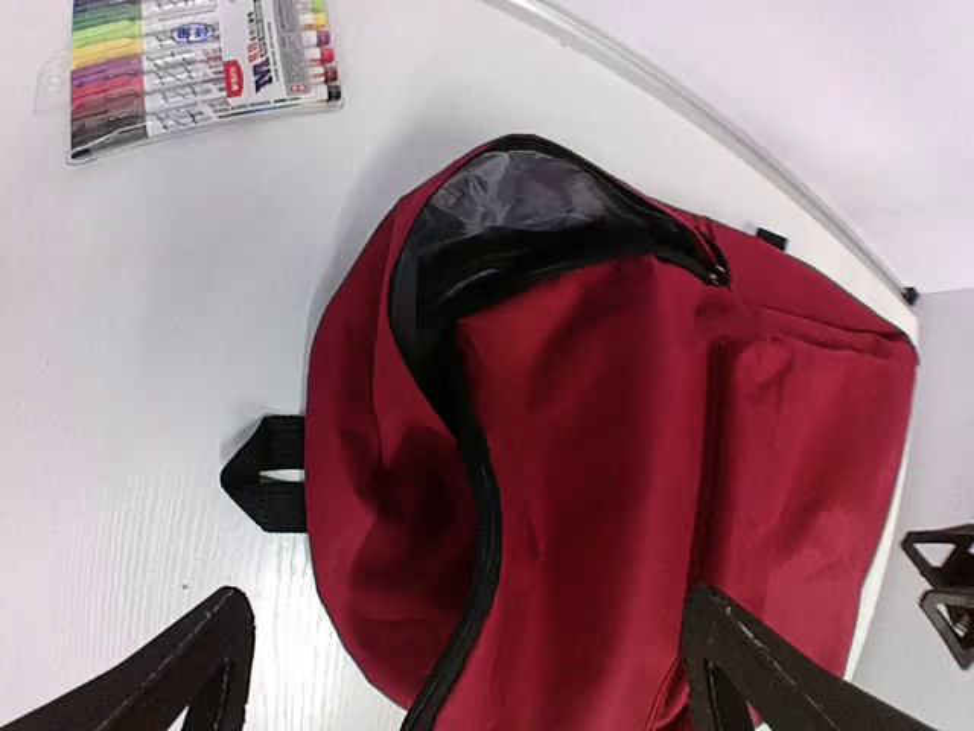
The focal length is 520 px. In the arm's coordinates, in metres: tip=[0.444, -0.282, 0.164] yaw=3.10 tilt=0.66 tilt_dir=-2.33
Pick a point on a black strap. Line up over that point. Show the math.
Black strap: pixel (271, 501)
Where the gripper would land: (337, 491)
Offset right in the image ~ -0.027 m
Offset up in the image ~ -0.010 m
Image right, in the arm's axes = (cos(yaw), sin(yaw)) = (cos(3.10), sin(3.10)) = (-0.999, 0.042)
Image up, in the arm's axes = (-sin(yaw), cos(yaw)) = (-0.042, -0.999)
Move = offset right * image right + offset up * image up = -0.027 * (-0.999, 0.042) + (-0.010) * (-0.042, -0.999) = (0.027, 0.009) m
Target = tip + move = (0.444, -0.282) + (0.027, 0.009) = (0.471, -0.273) m
Distance to move = sqrt(0.027**2 + 0.009**2) = 0.028 m
Lined up before the move (within 0.02 m)? 0.028 >= 0.02, so no
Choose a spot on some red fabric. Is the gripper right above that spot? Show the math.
Red fabric: pixel (688, 433)
Where the gripper would land: (337, 491)
Offset right in the image ~ 0.137 m
Offset up in the image ~ 0.022 m
Image right, in the arm's axes = (cos(yaw), sin(yaw)) = (cos(3.10), sin(3.10)) = (-0.999, 0.042)
Image up, in the arm's axes = (-sin(yaw), cos(yaw)) = (-0.042, -0.999)
Move = offset right * image right + offset up * image up = 0.137 * (-0.999, 0.042) + 0.022 * (-0.042, -0.999) = (-0.138, -0.016) m
Target = tip + move = (0.444, -0.282) + (-0.138, -0.016) = (0.306, -0.298) m
Distance to move = sqrt((-0.138)**2 + (-0.016)**2) = 0.139 m
Lined up (within 0.02 m)? 0.139 >= 0.02, so no
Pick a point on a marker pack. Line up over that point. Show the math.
Marker pack: pixel (163, 69)
Where the gripper would land: (337, 491)
Offset right in the image ~ -0.093 m
Offset up in the image ~ 0.199 m
Image right, in the arm's axes = (cos(yaw), sin(yaw)) = (cos(3.10), sin(3.10)) = (-0.999, 0.042)
Image up, in the arm's axes = (-sin(yaw), cos(yaw)) = (-0.042, -0.999)
Move = offset right * image right + offset up * image up = -0.093 * (-0.999, 0.042) + 0.199 * (-0.042, -0.999) = (0.085, -0.203) m
Target = tip + move = (0.444, -0.282) + (0.085, -0.203) = (0.529, -0.485) m
Distance to move = sqrt(0.085**2 + (-0.203)**2) = 0.220 m
Lined up before the move (within 0.02 m)? 0.220 >= 0.02, so no
